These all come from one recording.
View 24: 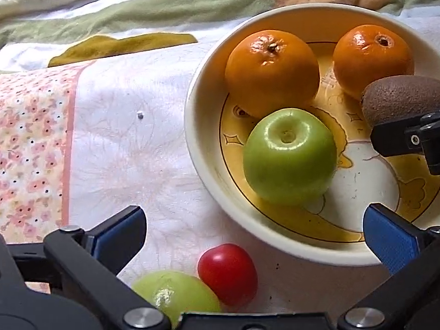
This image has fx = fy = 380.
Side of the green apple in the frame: right.
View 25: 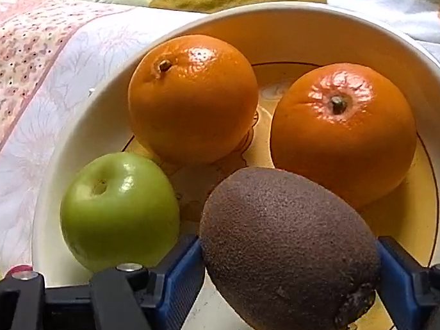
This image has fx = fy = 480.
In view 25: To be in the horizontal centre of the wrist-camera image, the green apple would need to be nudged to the right.
